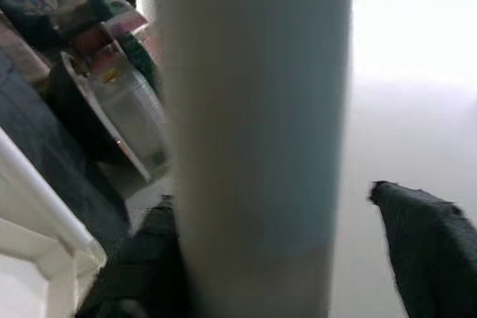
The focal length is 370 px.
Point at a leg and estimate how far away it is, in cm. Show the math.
Location: (254, 176)
Edges: (172, 166), (339, 166)
Size in pixels = 339 - 172 = 167 px
True size ≈ 2.9 cm
Distance = focal length * true size / size in pixels = 370 * 2.9 / 167 = 6.4 cm
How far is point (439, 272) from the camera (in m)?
0.07
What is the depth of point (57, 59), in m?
0.95
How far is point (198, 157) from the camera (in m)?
0.06
